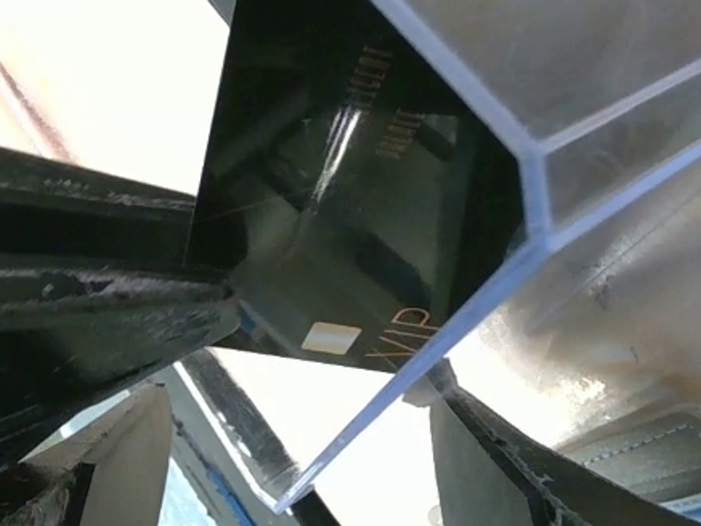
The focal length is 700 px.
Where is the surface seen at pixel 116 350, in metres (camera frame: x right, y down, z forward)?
(-0.030, 0.011, 0.086)

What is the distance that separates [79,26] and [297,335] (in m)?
0.214

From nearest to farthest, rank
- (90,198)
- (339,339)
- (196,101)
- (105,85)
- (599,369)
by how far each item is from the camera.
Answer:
(90,198), (339,339), (599,369), (196,101), (105,85)

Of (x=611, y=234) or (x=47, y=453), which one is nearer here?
(x=47, y=453)

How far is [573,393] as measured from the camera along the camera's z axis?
0.140m

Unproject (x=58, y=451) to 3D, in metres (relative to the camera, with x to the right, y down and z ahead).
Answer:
(-0.043, 0.028, 0.098)

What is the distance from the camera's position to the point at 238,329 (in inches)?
4.11

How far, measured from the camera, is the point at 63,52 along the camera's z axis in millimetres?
297

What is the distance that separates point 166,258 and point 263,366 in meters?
0.172

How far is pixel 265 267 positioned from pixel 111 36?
7.31 inches

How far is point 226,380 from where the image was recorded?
11.96 inches

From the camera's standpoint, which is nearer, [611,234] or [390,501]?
[611,234]

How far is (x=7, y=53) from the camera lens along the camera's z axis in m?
0.369

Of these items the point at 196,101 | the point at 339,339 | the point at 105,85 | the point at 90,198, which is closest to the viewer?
the point at 90,198

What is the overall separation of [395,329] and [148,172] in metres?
0.193

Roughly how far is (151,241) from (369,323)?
3.6cm

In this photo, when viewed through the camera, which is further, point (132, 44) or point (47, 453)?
point (132, 44)

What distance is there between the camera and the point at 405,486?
213mm

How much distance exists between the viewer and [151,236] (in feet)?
0.318

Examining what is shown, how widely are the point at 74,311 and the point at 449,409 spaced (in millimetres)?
77

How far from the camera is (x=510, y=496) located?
9.1cm

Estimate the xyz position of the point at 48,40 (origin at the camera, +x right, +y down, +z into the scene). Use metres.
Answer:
(-0.134, -0.098, 0.305)

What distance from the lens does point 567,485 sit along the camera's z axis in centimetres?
9.0
